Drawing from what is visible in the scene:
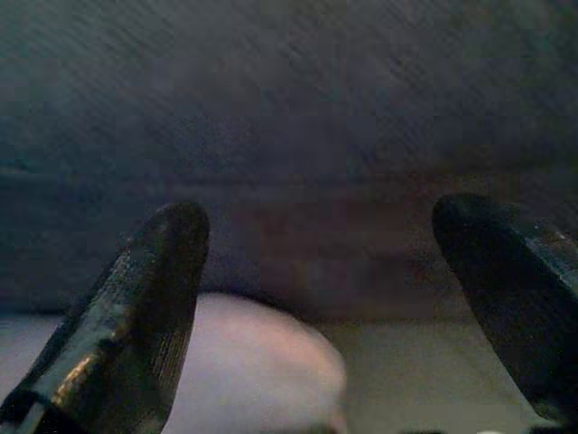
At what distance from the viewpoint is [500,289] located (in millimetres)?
75

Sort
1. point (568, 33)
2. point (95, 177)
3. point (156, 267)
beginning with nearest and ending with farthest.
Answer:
1. point (156, 267)
2. point (568, 33)
3. point (95, 177)

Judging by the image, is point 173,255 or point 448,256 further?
point 448,256

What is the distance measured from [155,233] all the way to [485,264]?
0.236ft

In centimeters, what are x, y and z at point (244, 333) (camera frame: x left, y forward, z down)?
(2.1, 17.8, 5.9)

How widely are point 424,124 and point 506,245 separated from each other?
6.4 cm

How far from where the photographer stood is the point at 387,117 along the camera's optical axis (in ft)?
0.409

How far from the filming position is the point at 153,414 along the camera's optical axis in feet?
0.213

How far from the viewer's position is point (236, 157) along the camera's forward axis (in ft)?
0.440

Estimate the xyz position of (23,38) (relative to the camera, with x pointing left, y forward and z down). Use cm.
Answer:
(9.9, 13.6, -6.6)

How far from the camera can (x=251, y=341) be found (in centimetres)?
17.7

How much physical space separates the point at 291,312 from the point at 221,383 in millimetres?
48

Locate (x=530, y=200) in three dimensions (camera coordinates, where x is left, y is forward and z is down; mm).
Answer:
(-90, 133, -5)

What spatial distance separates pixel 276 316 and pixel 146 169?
98 millimetres

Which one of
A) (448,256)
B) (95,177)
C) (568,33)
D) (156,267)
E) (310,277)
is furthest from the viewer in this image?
(310,277)

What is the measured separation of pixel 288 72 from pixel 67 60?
0.084 meters

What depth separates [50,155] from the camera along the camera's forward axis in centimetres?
14.0

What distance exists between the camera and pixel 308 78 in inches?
4.92

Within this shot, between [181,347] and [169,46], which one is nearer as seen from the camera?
[181,347]

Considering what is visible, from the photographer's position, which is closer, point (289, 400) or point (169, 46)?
point (169, 46)

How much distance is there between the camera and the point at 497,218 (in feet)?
0.253

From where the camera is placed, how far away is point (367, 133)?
0.416 feet

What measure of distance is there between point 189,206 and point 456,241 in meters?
0.069
